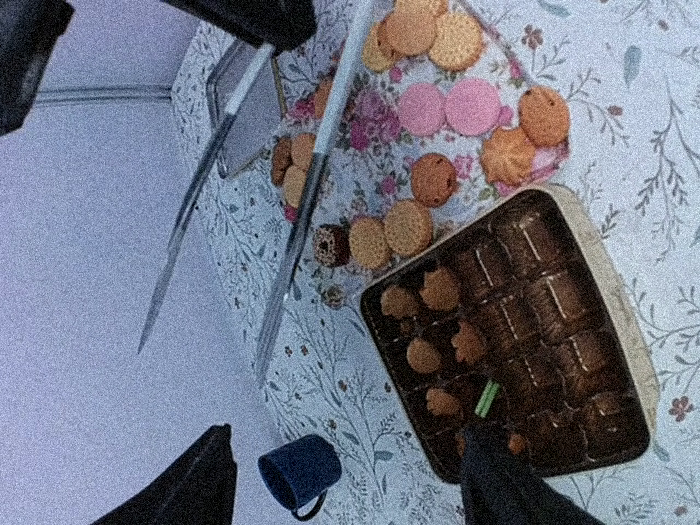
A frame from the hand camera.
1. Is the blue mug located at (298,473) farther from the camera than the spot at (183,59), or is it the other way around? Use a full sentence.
From the camera's viewpoint, the farther of the blue mug located at (298,473) and the spot at (183,59) is the spot at (183,59).
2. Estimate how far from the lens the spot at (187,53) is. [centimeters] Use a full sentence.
The spot at (187,53) has a depth from the camera of 61.9 cm.
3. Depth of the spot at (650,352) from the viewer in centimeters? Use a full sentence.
The distance between the lens and the spot at (650,352) is 18.6 cm.
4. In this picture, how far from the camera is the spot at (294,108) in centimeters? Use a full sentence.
The spot at (294,108) appears at a camera distance of 38.0 cm.
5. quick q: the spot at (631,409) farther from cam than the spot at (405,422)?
no
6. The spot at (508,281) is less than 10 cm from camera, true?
no
